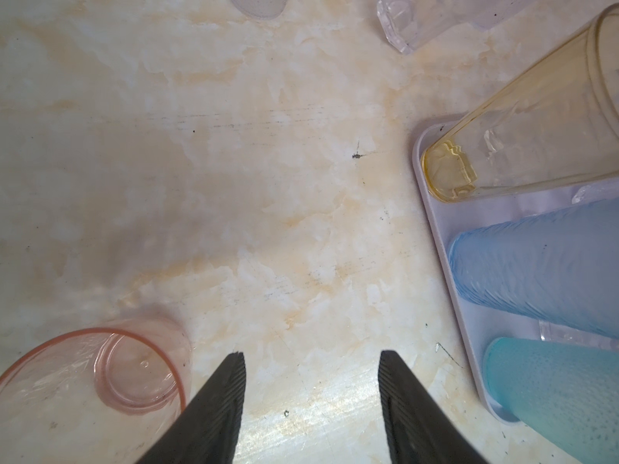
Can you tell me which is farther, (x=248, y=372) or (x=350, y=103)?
(x=350, y=103)

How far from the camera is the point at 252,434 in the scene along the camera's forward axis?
19.4cm

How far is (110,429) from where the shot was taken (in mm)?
172

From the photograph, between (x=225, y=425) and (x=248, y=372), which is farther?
(x=248, y=372)

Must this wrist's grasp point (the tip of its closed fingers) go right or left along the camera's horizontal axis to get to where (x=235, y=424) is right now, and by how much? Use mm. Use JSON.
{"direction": "left", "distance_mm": 24}

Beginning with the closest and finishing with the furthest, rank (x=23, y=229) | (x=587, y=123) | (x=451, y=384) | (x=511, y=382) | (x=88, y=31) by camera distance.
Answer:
1. (x=587, y=123)
2. (x=23, y=229)
3. (x=88, y=31)
4. (x=511, y=382)
5. (x=451, y=384)

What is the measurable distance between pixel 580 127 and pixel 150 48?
0.286 meters

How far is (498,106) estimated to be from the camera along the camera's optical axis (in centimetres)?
16.6

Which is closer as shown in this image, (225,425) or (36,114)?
(225,425)

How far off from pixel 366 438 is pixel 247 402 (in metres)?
0.102

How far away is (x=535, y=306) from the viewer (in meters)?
0.180

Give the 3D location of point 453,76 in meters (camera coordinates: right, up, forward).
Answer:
(0.161, 0.162, 0.282)

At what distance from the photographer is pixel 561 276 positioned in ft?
0.509

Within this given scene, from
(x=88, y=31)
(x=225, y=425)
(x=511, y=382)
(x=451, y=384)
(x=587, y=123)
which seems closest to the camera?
(x=225, y=425)

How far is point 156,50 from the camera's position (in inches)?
7.92

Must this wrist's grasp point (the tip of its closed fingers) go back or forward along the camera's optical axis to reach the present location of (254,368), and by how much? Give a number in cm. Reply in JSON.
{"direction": "forward", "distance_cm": 10.2}

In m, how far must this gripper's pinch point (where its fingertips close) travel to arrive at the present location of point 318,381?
0.130

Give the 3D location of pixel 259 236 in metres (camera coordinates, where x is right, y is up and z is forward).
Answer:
(-0.040, -0.003, 0.209)

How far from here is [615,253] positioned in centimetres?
13.1

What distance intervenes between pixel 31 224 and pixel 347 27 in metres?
0.300

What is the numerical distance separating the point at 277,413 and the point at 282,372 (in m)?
0.026

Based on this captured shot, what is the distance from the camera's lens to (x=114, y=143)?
18.7 cm

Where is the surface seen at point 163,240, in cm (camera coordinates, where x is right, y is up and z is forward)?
(-10.7, -0.5, 19.0)

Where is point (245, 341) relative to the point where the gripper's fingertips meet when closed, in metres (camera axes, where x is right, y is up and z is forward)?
(-0.047, -0.030, 0.102)

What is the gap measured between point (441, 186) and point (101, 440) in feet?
1.004

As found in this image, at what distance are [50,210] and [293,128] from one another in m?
0.182

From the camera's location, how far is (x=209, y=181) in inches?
7.97
